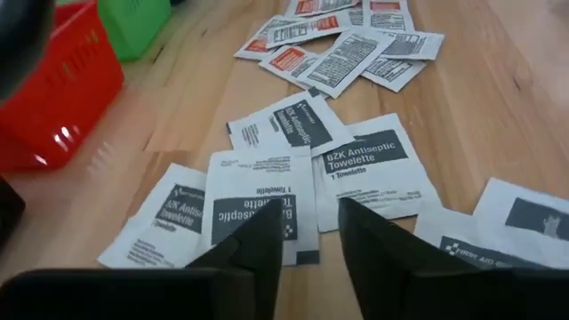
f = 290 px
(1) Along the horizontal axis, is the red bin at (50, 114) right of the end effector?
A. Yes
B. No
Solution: B. No
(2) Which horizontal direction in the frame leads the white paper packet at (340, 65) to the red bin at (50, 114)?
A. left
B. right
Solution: A. left
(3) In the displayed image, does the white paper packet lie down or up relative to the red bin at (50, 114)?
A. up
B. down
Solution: A. up
